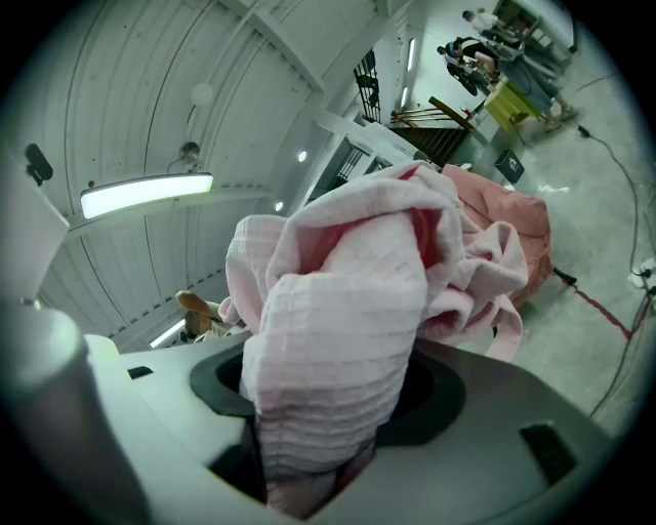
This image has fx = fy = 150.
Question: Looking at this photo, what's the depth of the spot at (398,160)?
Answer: 5.5 ft

